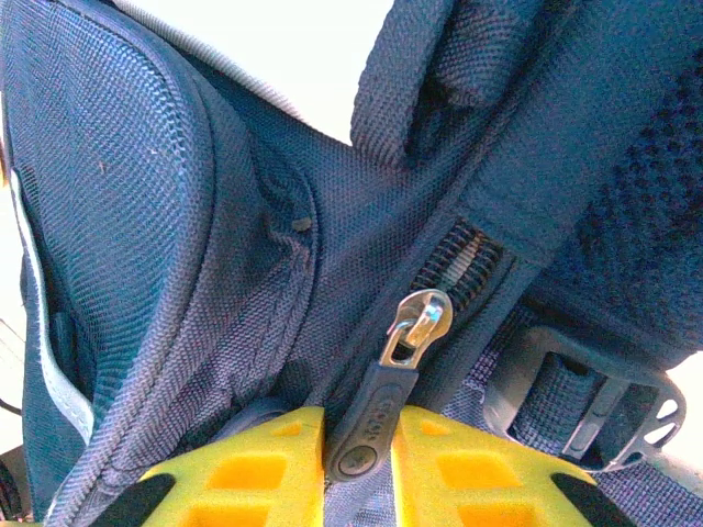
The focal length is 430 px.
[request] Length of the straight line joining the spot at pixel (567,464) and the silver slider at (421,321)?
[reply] Straight-line distance, the spot at pixel (567,464) to the silver slider at (421,321): 3.2 centimetres.
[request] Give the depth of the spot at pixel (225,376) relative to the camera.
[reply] The estimated depth of the spot at pixel (225,376) from the camera is 8.8 centimetres.
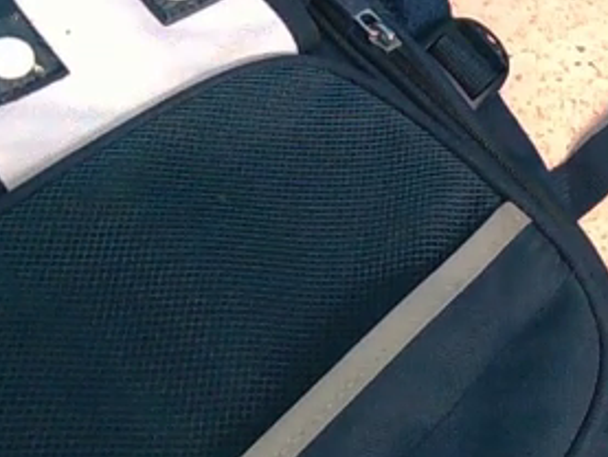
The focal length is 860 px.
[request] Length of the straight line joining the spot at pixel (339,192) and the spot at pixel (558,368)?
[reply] Straight-line distance, the spot at pixel (339,192) to the spot at pixel (558,368): 8.4 centimetres.
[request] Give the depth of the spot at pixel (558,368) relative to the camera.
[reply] The estimated depth of the spot at pixel (558,368) from the camera is 24.0 centimetres.
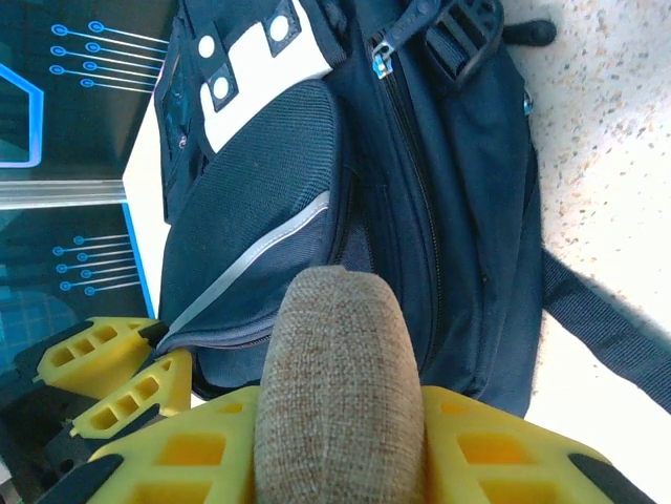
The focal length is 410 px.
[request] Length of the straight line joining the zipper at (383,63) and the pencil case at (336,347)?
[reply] Straight-line distance, the zipper at (383,63) to the pencil case at (336,347): 17.1 centimetres.
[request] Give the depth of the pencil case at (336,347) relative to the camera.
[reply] The estimated depth of the pencil case at (336,347) from the camera is 6.9 centimetres.
